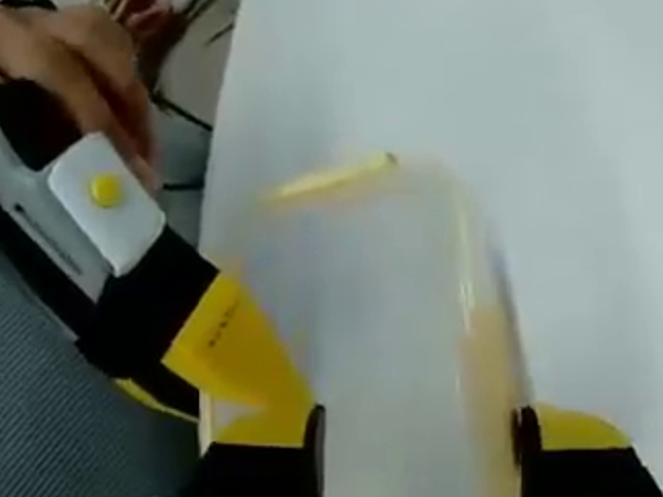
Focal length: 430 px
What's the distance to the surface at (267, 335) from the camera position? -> In camera coordinates, the surface at (267, 335) has a depth of 10.7 cm.
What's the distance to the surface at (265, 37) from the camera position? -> In camera coordinates, the surface at (265, 37) has a depth of 34.7 cm.
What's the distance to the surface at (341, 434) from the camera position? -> In camera coordinates, the surface at (341, 434) has a depth of 20.3 cm.
